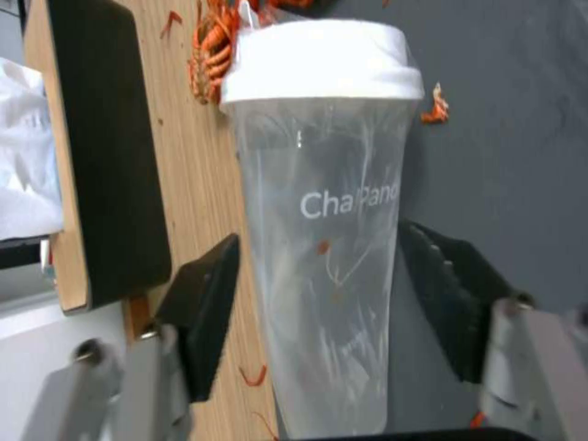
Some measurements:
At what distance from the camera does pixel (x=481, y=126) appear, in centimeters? 15.8 cm.
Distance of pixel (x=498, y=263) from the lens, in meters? 0.160 m.
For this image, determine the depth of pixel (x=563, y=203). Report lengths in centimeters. 14.2 cm.
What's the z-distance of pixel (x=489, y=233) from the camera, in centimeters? 16.1 cm.
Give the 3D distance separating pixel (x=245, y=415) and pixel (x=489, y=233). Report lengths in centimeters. 25.2 cm.
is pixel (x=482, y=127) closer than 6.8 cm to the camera No.
